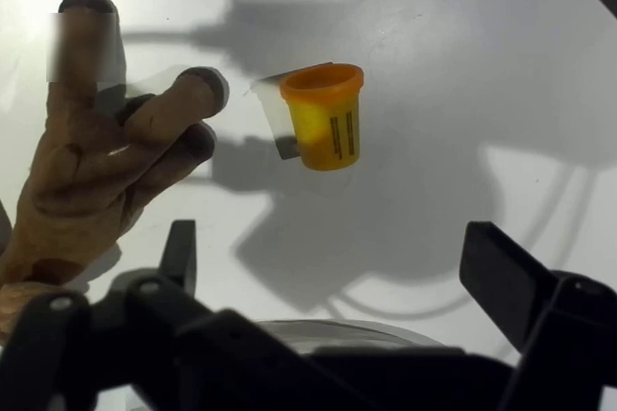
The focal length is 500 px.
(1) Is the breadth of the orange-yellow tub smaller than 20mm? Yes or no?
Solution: no
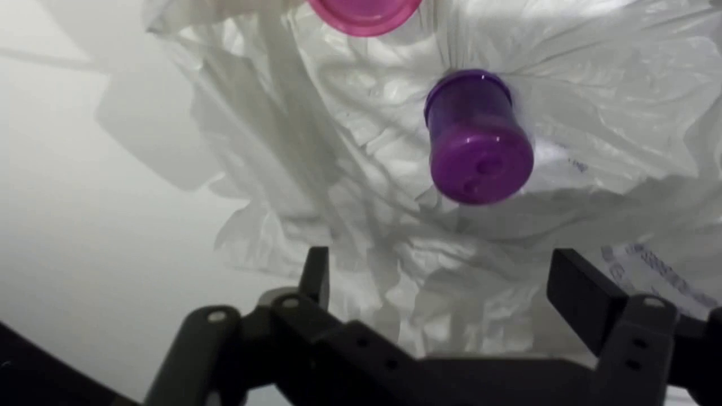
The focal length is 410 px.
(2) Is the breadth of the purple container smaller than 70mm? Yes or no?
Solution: yes
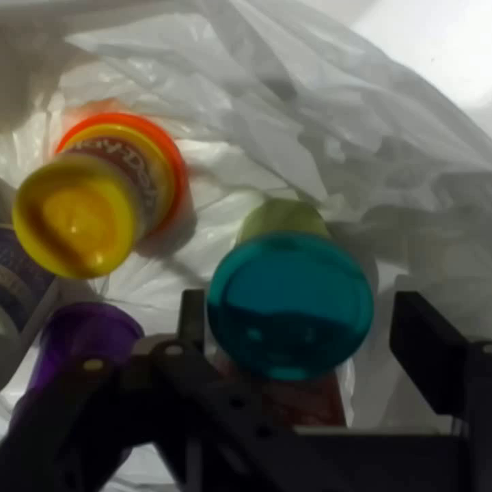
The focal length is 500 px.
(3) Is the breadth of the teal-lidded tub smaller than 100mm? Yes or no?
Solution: yes
